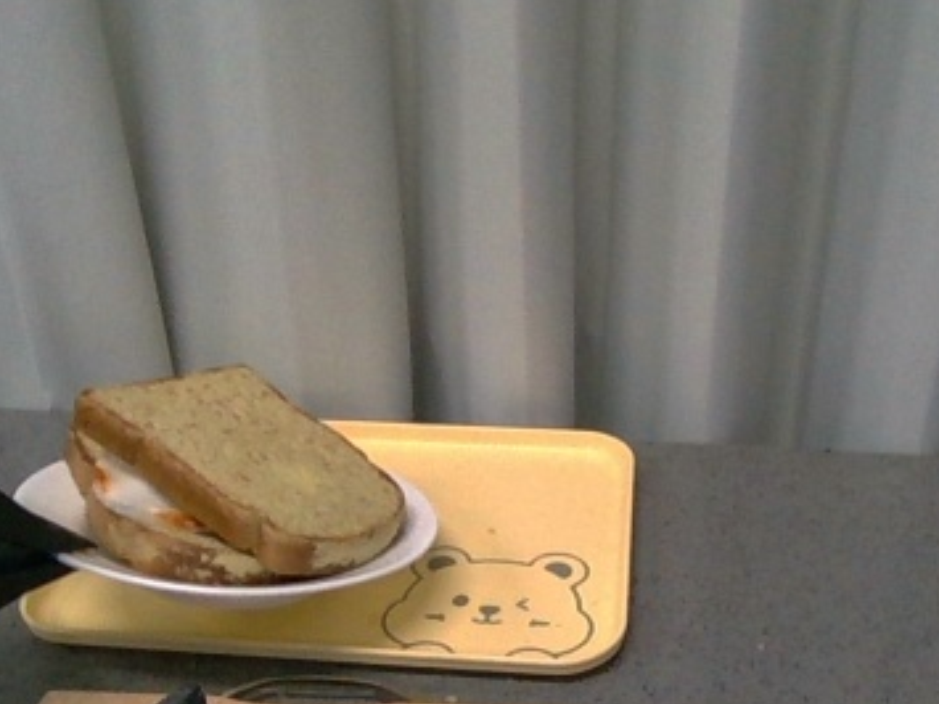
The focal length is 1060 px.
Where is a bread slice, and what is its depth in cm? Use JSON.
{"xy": [220, 443], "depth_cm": 49.0}
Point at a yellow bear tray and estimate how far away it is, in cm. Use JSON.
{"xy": [530, 501], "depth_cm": 64.2}
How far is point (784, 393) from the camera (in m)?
0.72
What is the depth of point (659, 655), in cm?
51.8
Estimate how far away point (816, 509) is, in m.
0.64
